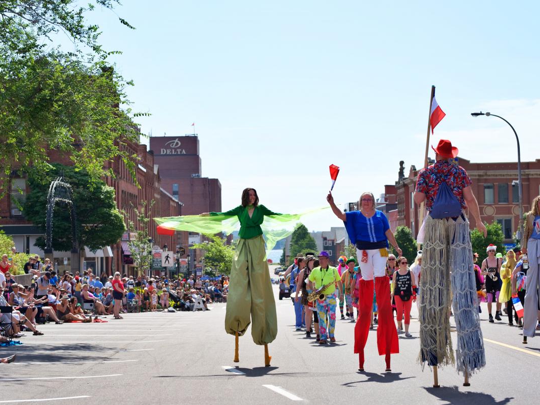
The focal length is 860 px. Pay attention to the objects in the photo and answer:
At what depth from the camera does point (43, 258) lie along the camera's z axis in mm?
61613

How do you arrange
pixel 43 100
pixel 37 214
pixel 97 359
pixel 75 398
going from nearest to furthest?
pixel 75 398 → pixel 97 359 → pixel 43 100 → pixel 37 214

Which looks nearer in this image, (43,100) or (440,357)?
(440,357)

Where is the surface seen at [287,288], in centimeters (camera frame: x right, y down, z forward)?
(135, 648, 6502)

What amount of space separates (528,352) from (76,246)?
139 feet

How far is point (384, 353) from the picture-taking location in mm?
10069

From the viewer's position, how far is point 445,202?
338 inches

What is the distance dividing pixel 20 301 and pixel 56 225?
1533 inches

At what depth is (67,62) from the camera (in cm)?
1944

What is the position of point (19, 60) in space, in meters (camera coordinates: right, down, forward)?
(-5.43, -3.09, 18.68)

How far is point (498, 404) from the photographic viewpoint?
723 cm

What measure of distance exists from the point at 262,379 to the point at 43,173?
12264 millimetres

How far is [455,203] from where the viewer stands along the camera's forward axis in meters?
8.57

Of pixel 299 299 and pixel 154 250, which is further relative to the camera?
pixel 154 250

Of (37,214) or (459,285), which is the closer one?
(459,285)

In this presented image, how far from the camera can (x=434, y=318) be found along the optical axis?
340 inches

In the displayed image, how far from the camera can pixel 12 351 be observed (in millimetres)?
16184

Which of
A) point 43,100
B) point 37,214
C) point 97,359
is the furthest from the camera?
point 37,214

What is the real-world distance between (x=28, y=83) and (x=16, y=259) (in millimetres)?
22960

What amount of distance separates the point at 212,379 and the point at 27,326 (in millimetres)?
13466

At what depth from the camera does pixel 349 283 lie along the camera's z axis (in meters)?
22.9

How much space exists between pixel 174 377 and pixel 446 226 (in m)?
3.68

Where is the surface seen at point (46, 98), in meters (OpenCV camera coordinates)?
(-4.75, -2.21, 18.28)
